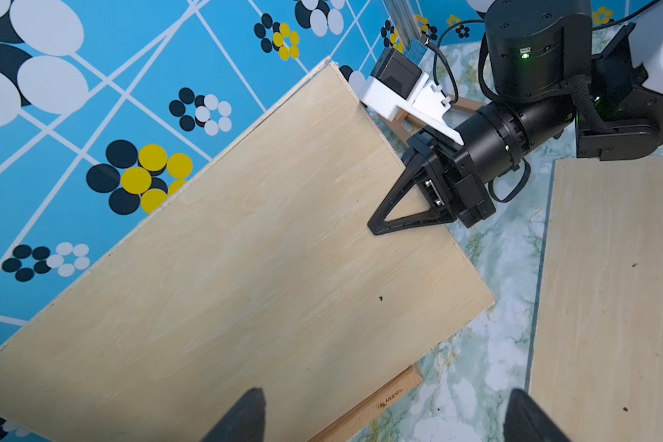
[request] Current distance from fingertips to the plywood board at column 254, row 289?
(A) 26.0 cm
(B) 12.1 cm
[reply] A
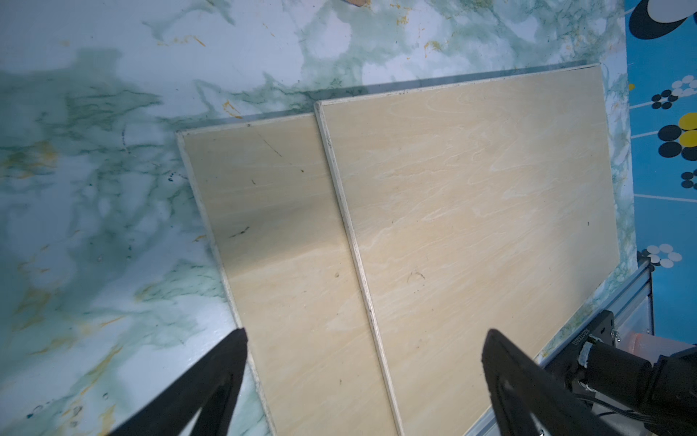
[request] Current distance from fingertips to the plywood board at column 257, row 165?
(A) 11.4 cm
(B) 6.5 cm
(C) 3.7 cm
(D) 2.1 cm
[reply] A
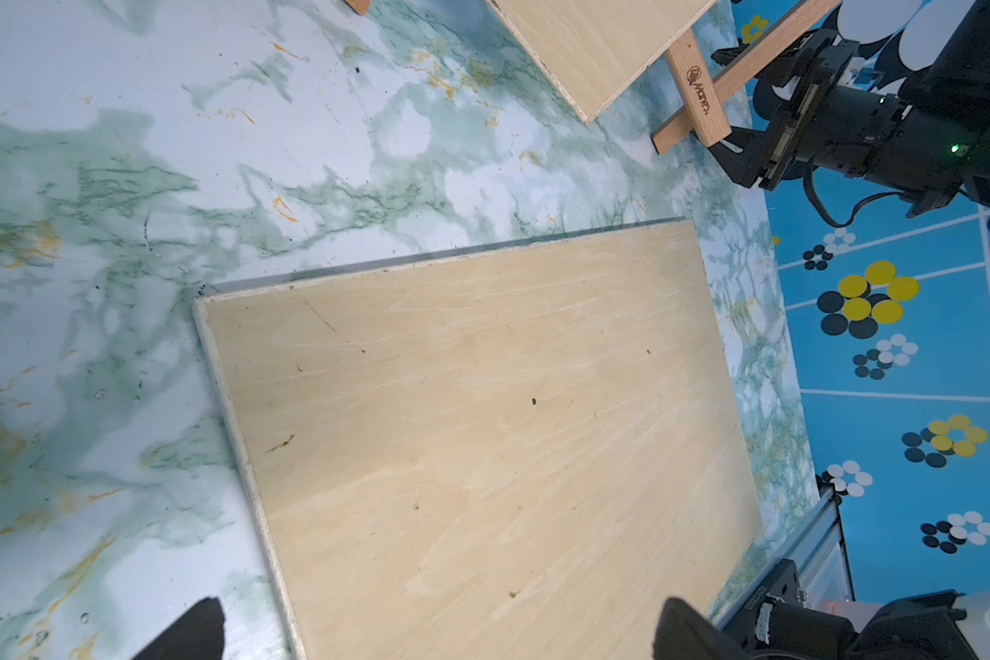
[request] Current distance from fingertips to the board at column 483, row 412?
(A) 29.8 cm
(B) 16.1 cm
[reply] B
